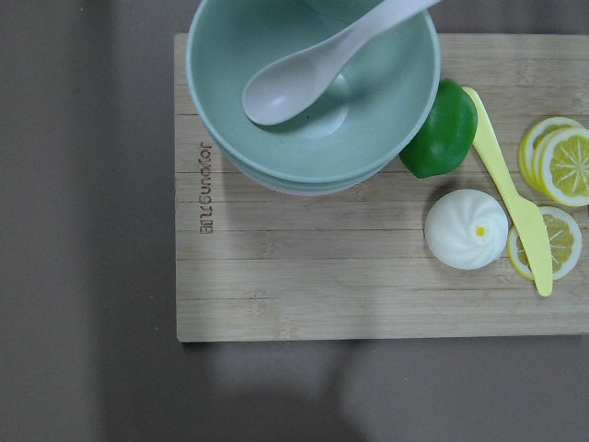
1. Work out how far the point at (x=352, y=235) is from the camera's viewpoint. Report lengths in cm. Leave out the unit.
33.0
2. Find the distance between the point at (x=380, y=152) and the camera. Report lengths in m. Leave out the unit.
0.228
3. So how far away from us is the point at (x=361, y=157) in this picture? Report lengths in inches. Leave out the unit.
9.5
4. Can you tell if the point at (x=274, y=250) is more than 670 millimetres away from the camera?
no
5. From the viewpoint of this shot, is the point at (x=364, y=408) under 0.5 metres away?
yes
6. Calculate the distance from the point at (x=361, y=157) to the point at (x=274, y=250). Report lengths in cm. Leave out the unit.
11.8
